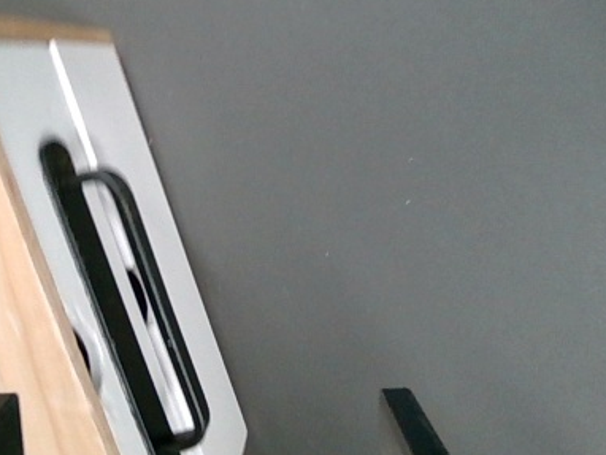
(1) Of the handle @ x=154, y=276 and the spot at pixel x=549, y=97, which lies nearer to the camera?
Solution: handle @ x=154, y=276
